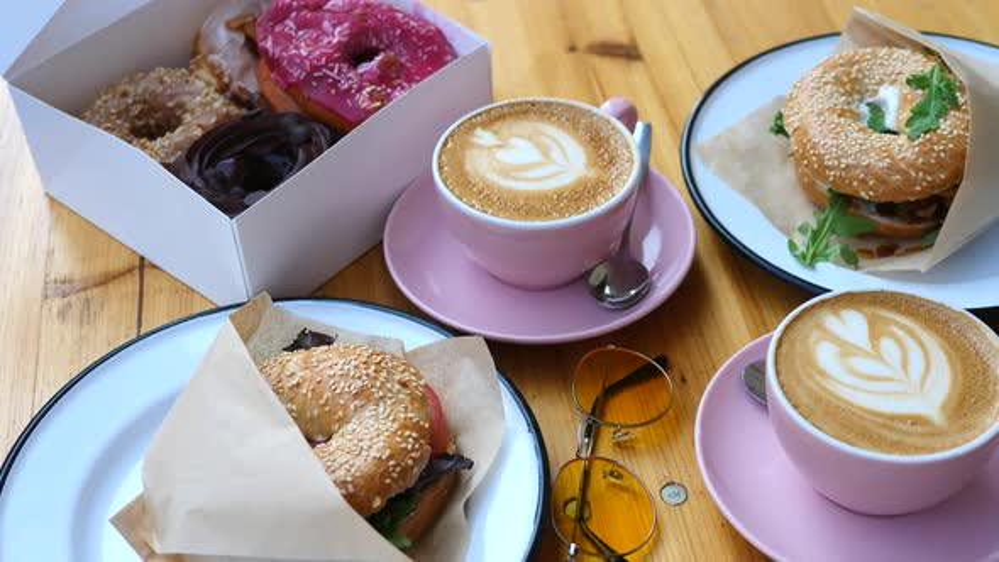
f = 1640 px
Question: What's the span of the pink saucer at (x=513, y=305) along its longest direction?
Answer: 15.3 centimeters.

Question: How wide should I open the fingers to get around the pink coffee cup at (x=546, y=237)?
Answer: 9.4 centimeters.

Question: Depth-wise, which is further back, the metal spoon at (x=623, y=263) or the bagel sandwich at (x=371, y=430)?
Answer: The metal spoon.

